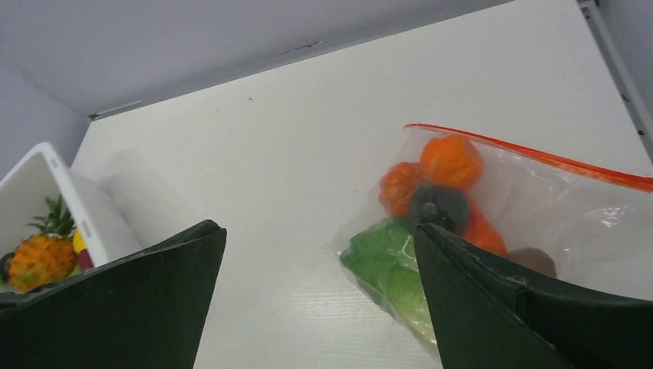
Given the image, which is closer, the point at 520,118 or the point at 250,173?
the point at 520,118

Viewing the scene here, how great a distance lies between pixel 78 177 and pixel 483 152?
2.263 ft

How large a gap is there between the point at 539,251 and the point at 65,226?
32.01 inches

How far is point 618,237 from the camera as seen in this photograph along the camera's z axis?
35.4 centimetres

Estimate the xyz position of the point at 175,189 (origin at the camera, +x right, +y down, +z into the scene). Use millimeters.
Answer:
(-292, 13, 650)

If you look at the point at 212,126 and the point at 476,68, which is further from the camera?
the point at 212,126

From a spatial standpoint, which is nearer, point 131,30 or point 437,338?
point 437,338

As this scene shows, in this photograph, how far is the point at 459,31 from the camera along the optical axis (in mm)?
558

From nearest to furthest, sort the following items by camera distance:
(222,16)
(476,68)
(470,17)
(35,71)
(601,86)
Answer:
(601,86)
(476,68)
(470,17)
(222,16)
(35,71)

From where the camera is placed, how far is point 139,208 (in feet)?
2.18

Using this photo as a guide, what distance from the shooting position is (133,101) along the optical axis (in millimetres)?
852

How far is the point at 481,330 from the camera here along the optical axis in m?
0.09

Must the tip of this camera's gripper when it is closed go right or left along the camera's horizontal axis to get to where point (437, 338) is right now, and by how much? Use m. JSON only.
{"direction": "right", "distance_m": 0.044}

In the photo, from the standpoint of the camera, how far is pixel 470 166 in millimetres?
366

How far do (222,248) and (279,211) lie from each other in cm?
38.8

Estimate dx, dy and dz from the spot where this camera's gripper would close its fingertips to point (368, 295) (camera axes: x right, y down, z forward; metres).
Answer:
(0.058, 0.123, 0.267)

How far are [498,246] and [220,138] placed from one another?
20.88 inches

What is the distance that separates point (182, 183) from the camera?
650 mm

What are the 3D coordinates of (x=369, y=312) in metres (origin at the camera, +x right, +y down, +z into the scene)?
(0.057, 0.163, 0.416)

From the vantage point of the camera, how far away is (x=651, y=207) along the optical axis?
354mm

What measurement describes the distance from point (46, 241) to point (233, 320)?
0.41 metres

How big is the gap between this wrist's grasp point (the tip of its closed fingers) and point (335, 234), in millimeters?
338

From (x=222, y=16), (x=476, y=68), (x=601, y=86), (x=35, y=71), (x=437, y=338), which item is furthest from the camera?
(x=35, y=71)

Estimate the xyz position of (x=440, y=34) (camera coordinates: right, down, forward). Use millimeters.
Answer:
(202, -258, 570)

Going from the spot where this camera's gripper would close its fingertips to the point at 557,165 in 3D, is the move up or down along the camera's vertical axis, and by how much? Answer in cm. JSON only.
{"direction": "up", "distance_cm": 4.0}

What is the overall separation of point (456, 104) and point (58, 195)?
787 mm

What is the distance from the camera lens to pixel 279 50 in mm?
710
